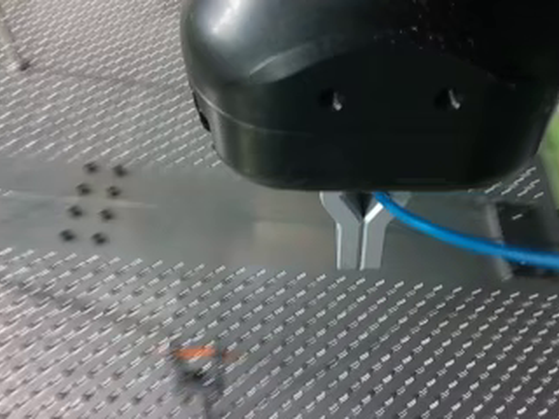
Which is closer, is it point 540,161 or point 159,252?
point 159,252

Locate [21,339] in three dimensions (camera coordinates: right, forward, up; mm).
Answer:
(-220, 471, -112)

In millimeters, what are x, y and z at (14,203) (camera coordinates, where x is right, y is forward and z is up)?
(-265, 558, 6)

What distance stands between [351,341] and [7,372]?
29.2 cm

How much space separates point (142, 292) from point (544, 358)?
1.260ft

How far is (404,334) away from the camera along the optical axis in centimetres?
49.3

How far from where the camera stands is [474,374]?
472 millimetres

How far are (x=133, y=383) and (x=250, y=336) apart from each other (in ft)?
0.34

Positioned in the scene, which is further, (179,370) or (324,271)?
(324,271)

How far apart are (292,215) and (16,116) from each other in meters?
0.34

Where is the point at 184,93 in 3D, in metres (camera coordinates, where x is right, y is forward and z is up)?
(-0.118, 0.676, 0.144)

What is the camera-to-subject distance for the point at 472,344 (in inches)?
19.28

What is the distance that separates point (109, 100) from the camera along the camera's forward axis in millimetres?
659

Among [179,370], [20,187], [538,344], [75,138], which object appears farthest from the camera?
[75,138]

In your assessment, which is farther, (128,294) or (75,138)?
(75,138)

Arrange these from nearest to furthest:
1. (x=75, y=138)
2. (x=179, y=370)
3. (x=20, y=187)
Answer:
(x=179, y=370) → (x=20, y=187) → (x=75, y=138)

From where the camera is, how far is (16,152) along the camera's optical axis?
1.964 ft

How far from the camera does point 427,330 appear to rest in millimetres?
496

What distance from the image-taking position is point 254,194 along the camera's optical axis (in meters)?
0.59

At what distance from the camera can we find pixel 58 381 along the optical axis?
0.45 metres

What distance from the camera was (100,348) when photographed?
469mm

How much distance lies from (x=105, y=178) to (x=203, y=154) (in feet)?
0.35

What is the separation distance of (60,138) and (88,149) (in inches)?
1.36
